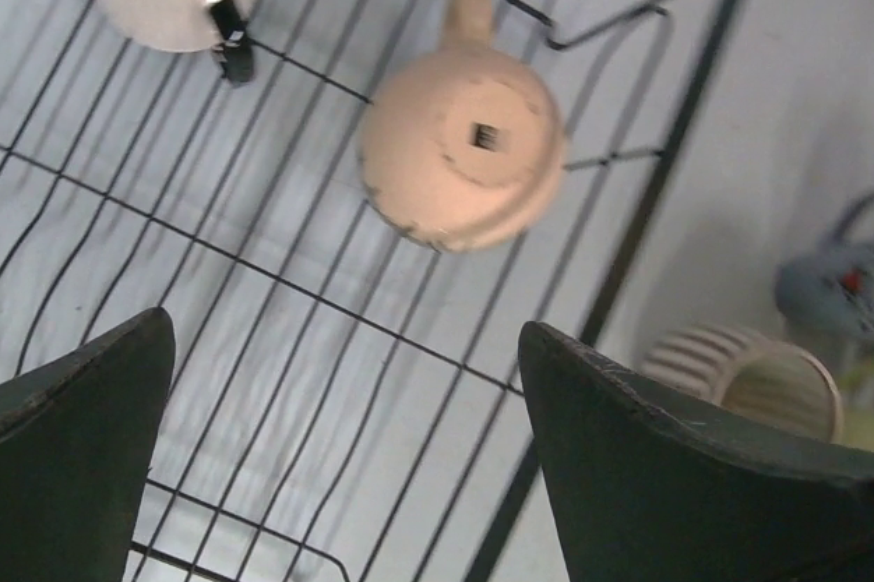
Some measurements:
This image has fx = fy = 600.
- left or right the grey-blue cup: right
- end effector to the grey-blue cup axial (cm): 13
